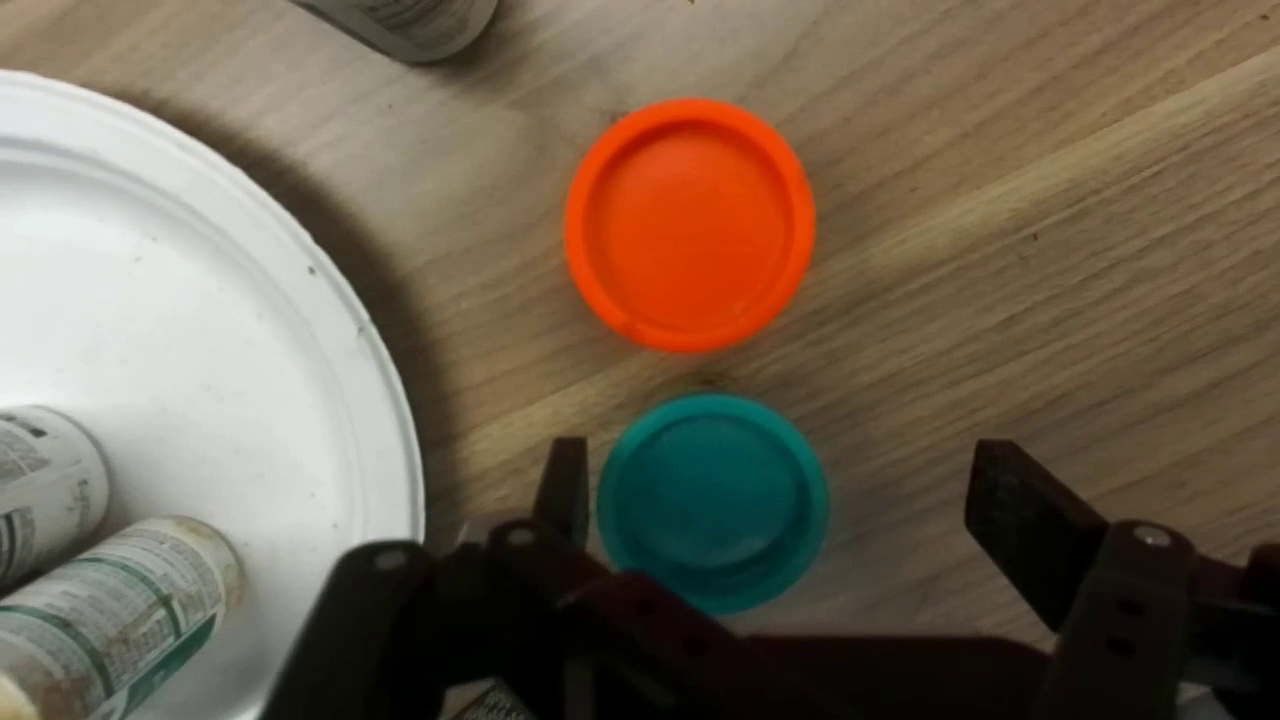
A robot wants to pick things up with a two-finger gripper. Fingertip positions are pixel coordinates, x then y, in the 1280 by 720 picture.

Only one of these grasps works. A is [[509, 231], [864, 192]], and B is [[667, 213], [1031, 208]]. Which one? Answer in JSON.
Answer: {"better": "A", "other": "finger_hits_object"}

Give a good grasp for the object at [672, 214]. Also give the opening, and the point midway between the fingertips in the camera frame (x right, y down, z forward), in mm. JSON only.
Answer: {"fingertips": [[609, 356], [767, 90]], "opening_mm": 73, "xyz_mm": [10, -33, 177]}

